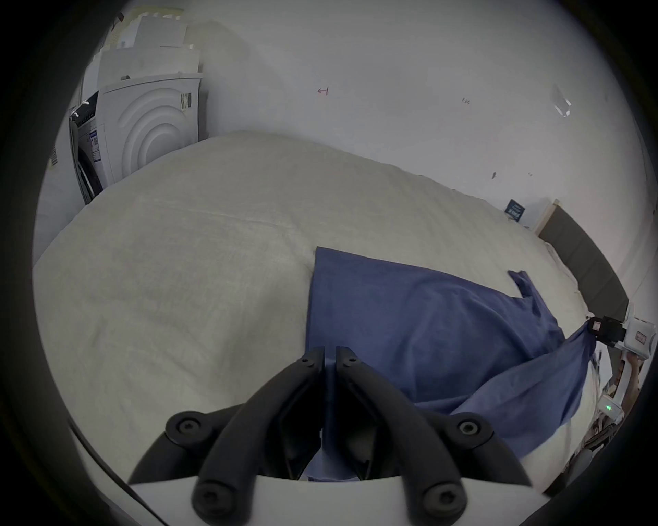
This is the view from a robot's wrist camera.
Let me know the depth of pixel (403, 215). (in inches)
15.2
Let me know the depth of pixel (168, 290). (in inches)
6.4
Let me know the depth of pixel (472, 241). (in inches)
15.5
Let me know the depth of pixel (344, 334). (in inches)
7.0
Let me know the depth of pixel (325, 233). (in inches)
11.1
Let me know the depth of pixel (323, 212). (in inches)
12.6
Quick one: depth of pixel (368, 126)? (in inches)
28.9
